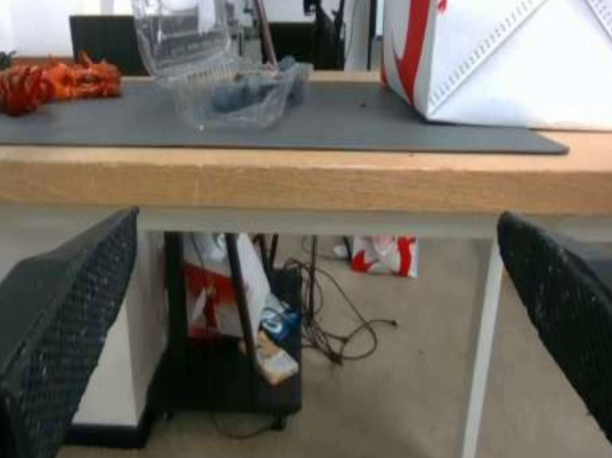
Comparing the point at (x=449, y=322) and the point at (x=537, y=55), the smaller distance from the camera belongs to the point at (x=537, y=55).
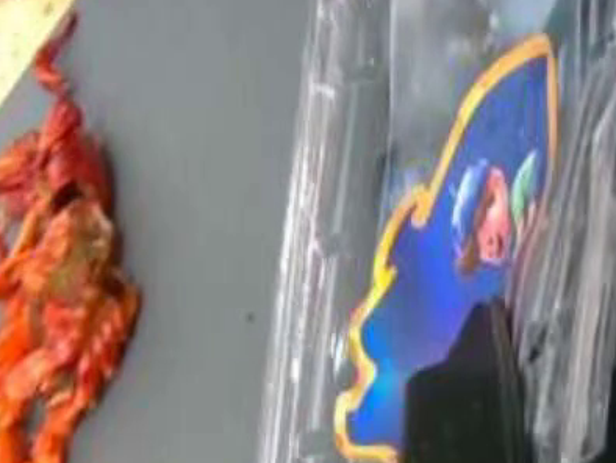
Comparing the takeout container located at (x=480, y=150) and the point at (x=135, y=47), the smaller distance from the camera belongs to the takeout container located at (x=480, y=150).
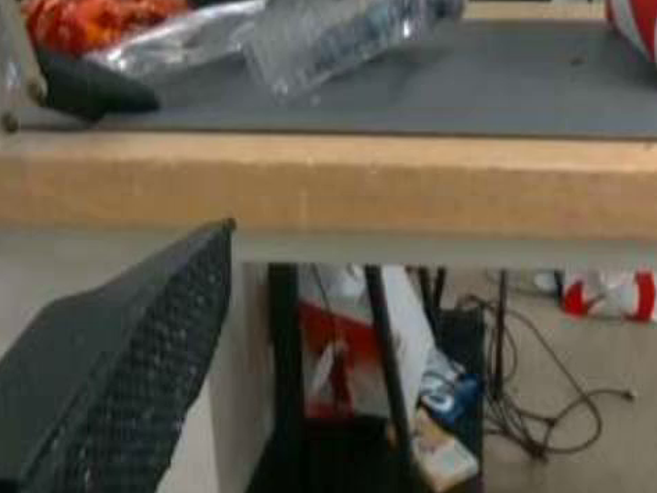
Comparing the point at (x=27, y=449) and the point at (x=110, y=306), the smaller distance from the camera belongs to the point at (x=27, y=449).
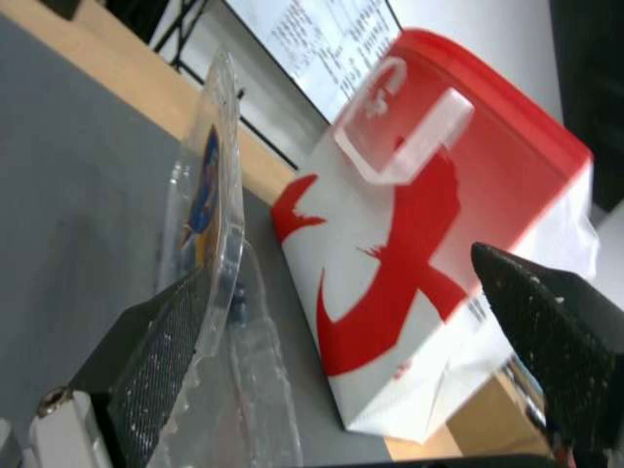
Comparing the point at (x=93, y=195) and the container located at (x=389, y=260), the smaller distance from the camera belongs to the point at (x=93, y=195).
